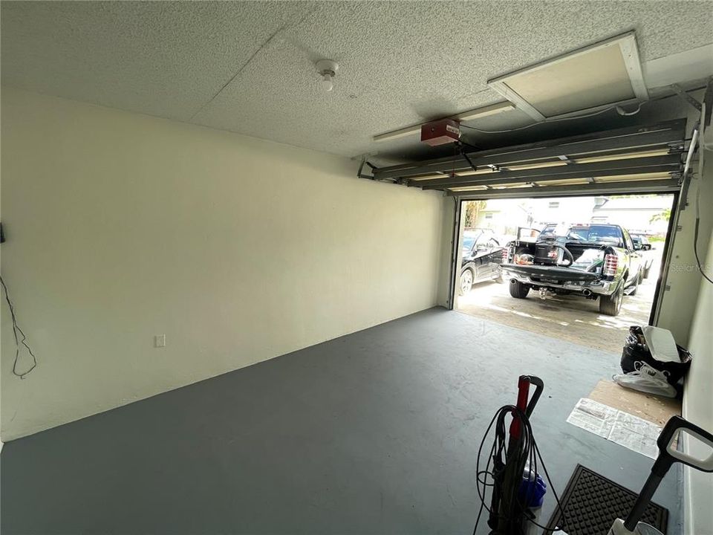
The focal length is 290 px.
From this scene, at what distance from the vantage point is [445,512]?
151 cm

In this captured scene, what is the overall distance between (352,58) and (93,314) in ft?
8.04

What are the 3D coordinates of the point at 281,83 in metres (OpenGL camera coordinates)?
(-0.43, 1.05, -1.63)

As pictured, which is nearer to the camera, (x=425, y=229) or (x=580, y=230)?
(x=425, y=229)

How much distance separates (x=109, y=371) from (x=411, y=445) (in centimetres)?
233

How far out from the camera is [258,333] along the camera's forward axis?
3012 millimetres

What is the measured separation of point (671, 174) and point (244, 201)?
404cm

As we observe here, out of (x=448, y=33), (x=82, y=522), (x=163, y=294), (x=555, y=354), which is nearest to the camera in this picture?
(x=448, y=33)

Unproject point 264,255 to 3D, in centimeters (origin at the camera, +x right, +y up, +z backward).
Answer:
(-94, 13, -294)

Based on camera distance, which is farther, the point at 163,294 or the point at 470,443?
the point at 163,294

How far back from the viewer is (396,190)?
4176 millimetres

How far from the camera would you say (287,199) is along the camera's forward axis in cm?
302

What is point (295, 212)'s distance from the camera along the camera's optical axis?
3.10 meters

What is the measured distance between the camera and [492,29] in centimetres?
114

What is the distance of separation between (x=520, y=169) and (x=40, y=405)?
4448mm

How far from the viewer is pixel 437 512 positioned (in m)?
1.50

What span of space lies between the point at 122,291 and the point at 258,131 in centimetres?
170

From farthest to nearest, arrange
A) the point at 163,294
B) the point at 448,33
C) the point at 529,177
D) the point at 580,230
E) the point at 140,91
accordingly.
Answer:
the point at 580,230
the point at 529,177
the point at 163,294
the point at 140,91
the point at 448,33

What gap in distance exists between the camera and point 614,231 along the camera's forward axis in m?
5.70

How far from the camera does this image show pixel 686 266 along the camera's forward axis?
2875 millimetres

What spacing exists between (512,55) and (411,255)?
3.44 metres

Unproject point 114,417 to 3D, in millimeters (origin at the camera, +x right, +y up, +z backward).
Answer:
(-1818, -1131, -2150)

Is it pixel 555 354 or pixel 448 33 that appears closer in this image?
pixel 448 33
